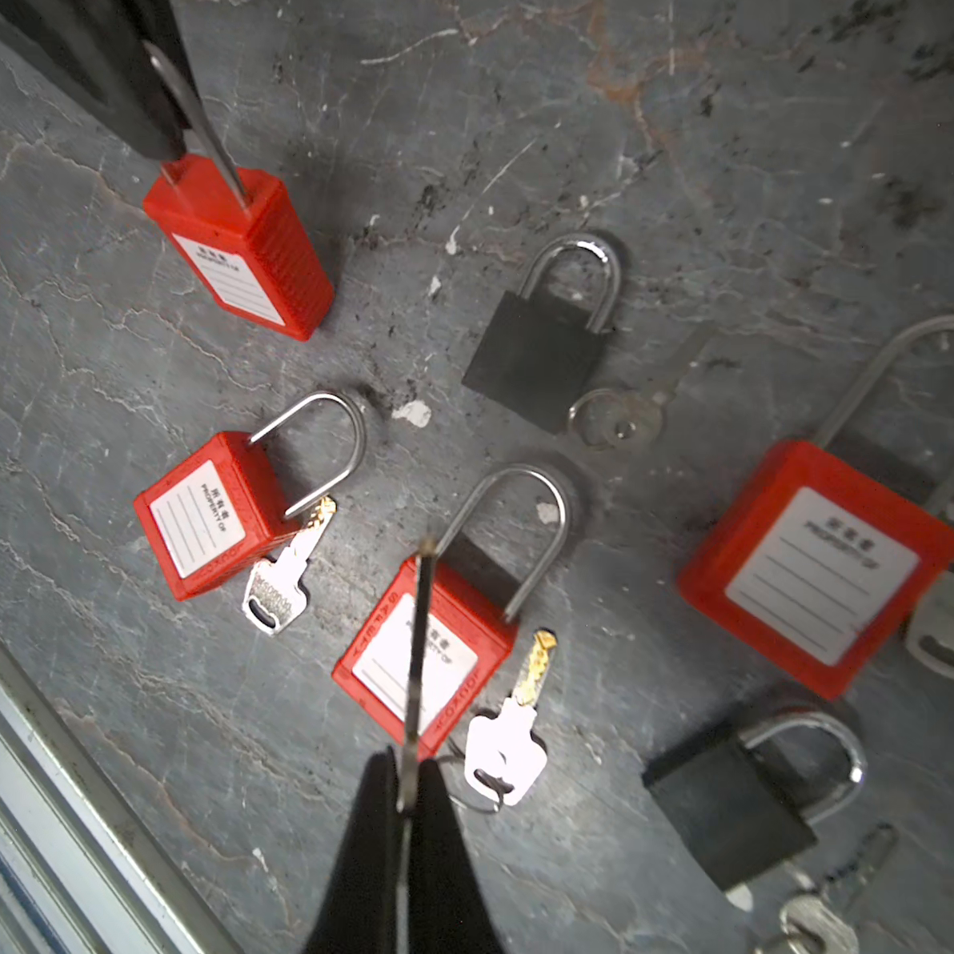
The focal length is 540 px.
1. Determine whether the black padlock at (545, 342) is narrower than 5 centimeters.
Yes
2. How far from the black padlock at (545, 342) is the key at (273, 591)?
12.2 centimeters
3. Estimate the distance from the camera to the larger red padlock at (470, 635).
15.3 centimeters
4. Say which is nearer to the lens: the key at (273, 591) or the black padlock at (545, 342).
The black padlock
